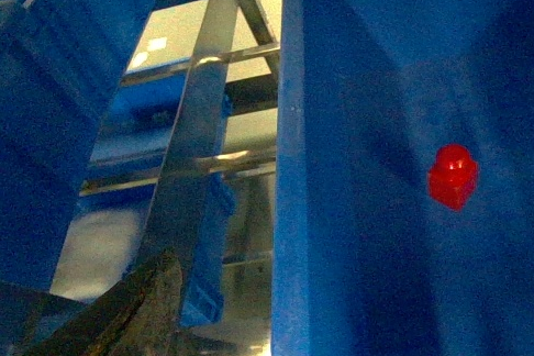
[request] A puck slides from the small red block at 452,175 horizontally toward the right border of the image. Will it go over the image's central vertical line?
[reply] No.
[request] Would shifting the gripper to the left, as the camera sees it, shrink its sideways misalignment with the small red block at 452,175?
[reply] No.
